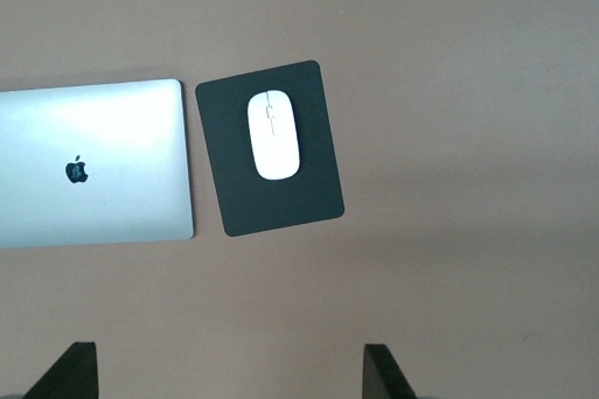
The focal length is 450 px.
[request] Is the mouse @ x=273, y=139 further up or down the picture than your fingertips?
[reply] up
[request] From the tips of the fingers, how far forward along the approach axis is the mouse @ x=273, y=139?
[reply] 420 mm
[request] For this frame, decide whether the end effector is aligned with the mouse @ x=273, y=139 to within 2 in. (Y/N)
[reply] N
